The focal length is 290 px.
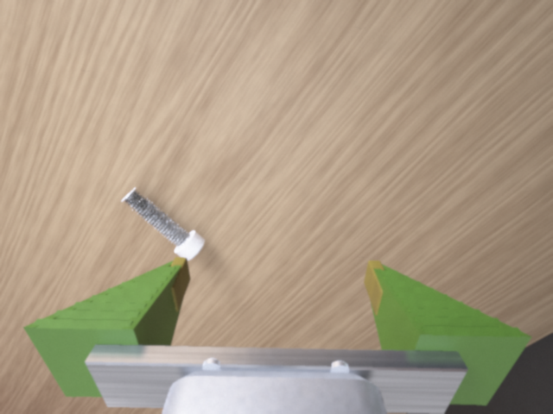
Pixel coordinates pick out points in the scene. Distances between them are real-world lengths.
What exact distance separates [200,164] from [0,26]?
191 millimetres

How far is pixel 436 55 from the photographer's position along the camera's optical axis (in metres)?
0.24

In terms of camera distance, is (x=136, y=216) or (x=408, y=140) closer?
(x=408, y=140)

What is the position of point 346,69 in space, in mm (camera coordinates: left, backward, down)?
(-60, -251, -119)

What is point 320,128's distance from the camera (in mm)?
275

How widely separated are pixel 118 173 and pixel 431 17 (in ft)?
1.04

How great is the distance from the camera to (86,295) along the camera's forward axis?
1.239 feet

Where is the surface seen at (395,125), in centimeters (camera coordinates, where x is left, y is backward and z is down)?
(-11.2, -27.3, -7.7)

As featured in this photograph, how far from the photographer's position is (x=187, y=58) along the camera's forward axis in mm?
247

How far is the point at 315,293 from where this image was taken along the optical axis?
1.230 ft

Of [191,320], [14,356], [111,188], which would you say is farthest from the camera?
[14,356]

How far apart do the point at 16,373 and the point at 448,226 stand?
2.176 feet

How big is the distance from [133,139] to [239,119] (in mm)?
106

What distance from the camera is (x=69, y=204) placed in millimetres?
314

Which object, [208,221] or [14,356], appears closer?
[208,221]

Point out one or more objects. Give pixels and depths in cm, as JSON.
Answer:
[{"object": "bolt", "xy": [166, 226], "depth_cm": 30.2}]

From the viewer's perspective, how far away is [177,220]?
323 mm

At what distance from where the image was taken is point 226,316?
39.6cm
